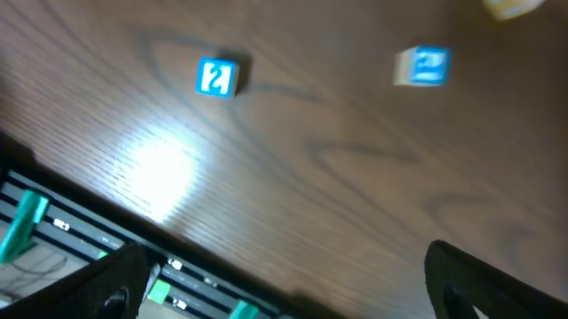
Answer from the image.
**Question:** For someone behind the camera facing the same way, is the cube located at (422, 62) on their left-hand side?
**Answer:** no

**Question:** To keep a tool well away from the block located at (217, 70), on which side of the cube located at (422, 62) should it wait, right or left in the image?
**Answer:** right

